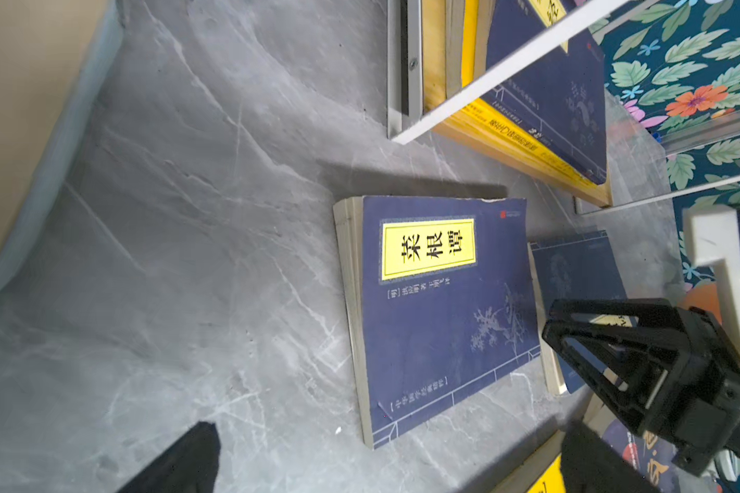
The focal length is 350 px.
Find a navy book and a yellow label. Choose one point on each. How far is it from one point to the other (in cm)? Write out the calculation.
Navy book: pixel (441, 311), depth ≈ 23.4 cm
Yellow label: pixel (421, 246), depth ≈ 22.0 cm
Gap across the image ≈ 4.4 cm
Depth gap = 23.4 - 22.0 = 1.4 cm
Straight-line distance = √(gap across the image² + depth gap²) = √(4.4² + 1.4²) = 4.6 cm
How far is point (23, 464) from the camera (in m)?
0.118
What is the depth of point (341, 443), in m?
0.190
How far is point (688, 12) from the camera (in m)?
0.468
